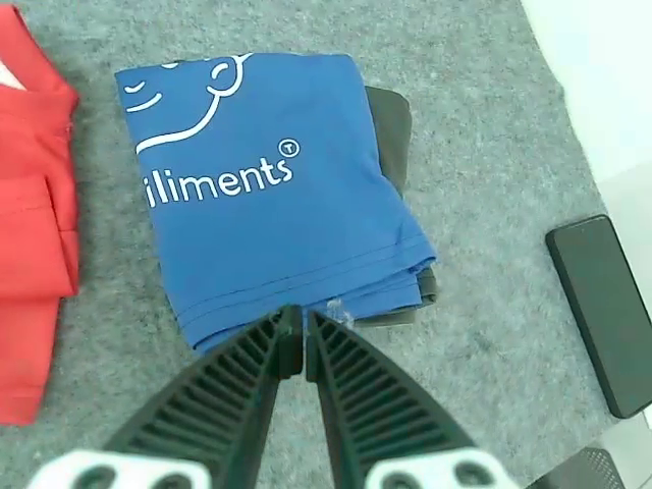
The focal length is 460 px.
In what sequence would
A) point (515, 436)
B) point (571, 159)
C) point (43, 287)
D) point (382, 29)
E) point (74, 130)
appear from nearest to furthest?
point (43, 287) < point (74, 130) < point (515, 436) < point (382, 29) < point (571, 159)

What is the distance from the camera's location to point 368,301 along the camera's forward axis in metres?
0.266

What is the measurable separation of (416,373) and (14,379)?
0.229m

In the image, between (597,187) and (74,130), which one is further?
(597,187)

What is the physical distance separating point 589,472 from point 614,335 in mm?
559

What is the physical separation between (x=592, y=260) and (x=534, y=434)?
0.160m

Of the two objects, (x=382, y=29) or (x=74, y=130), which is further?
(x=382, y=29)

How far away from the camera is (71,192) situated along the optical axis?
233 mm

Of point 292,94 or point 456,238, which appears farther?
point 456,238

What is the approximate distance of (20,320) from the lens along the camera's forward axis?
0.220 m

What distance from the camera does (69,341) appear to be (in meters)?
0.235

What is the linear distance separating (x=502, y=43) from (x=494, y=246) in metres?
0.207

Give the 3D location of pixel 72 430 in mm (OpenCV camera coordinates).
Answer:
(-130, 91, 227)

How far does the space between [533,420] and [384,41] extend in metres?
0.318

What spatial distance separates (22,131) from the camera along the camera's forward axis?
223 millimetres

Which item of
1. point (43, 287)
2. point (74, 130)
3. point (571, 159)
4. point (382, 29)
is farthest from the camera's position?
point (571, 159)

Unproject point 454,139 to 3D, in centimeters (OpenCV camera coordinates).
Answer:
(9.9, -8.8, 38.3)

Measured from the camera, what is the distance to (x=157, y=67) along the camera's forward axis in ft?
0.864

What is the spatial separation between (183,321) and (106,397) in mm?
65

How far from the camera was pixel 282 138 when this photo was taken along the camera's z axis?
0.912 feet

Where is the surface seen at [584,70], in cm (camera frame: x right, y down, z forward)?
(24.4, -17.1, 45.2)

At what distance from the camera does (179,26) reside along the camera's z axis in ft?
0.998

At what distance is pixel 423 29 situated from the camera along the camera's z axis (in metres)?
0.400
